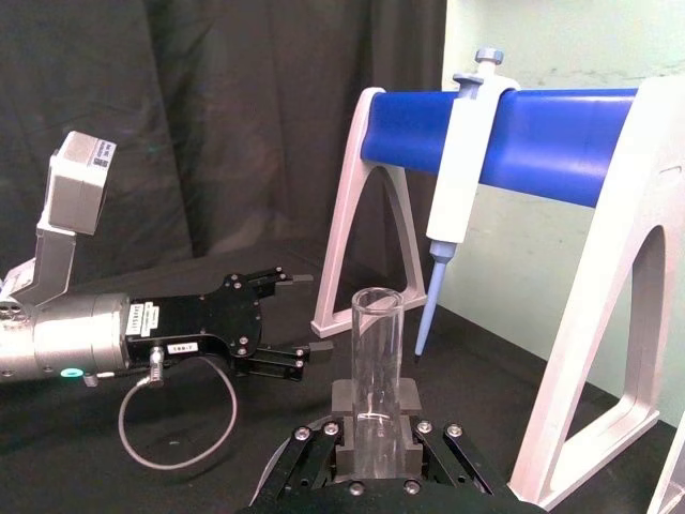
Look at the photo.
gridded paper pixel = No gridded paper visible
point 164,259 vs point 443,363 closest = Point 443,363
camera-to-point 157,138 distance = 65.0cm
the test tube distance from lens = 13.3cm
